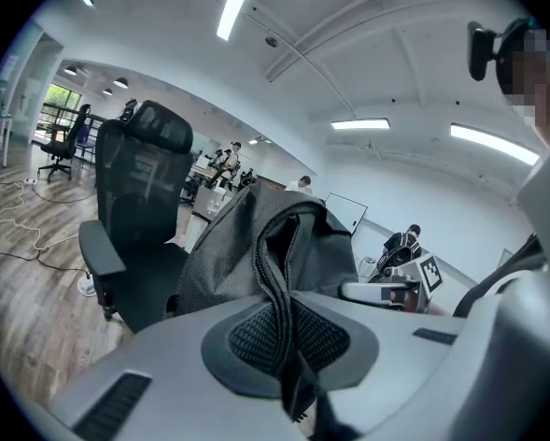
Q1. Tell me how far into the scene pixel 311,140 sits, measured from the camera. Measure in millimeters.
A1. about 3535mm

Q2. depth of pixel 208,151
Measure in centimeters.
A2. about 477.9cm

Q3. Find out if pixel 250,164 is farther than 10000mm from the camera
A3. no

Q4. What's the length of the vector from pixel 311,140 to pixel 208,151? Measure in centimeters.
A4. about 373.1cm

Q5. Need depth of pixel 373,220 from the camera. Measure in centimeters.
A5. about 265.6cm

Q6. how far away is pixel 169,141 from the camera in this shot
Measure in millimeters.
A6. about 545mm

